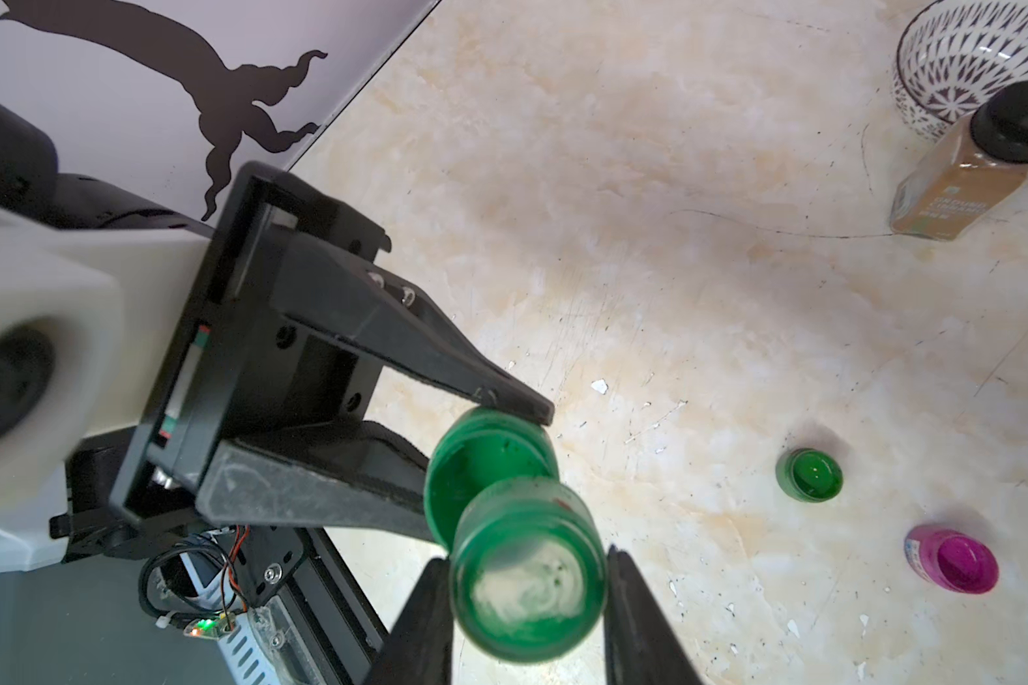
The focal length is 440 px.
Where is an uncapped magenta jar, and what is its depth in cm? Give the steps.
Position in the image: (955, 561)
Endpoints: (940, 586), (962, 533)
Apparent size = √((962 − 940)² + (586 − 533)²) = 57 px
True size ≈ 3.3 cm
Distance = focal length × true size ÷ apparent size = 440 × 3.3 ÷ 57 = 25.5 cm
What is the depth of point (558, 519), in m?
0.088
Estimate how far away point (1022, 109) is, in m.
0.249
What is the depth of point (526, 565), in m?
0.087
